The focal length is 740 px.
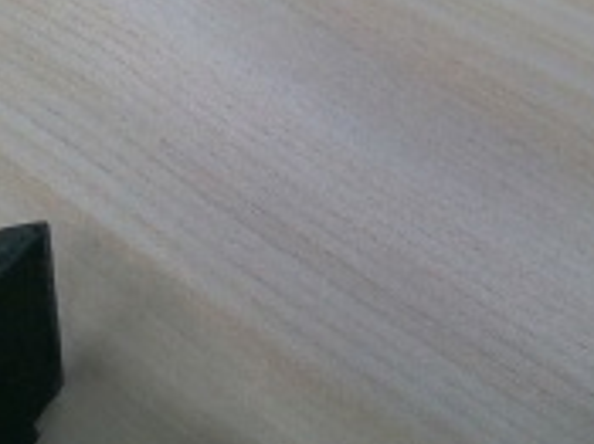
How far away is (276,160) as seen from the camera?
0.362ft

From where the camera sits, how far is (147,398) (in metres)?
0.099

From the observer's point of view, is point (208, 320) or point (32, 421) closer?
point (32, 421)

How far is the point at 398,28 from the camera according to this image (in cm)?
11.8

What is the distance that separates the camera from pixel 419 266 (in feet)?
0.339

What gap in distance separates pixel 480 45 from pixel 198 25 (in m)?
0.046

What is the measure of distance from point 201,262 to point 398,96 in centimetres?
3.9

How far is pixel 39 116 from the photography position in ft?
0.377

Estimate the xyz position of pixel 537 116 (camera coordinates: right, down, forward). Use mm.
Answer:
(37, -16, 111)

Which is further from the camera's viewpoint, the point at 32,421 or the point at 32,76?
the point at 32,76

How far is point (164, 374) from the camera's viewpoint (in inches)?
3.92

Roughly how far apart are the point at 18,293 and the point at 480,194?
0.210ft

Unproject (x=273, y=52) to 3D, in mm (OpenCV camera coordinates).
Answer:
(-4, -27, 118)

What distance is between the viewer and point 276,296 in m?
0.103

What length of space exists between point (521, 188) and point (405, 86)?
24 mm

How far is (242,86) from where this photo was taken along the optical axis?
11.5 cm

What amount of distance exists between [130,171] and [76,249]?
0.045 ft

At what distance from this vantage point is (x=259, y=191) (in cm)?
10.9

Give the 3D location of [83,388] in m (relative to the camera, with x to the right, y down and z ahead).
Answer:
(-0.028, 0.022, 0.100)

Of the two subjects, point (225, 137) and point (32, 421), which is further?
point (225, 137)
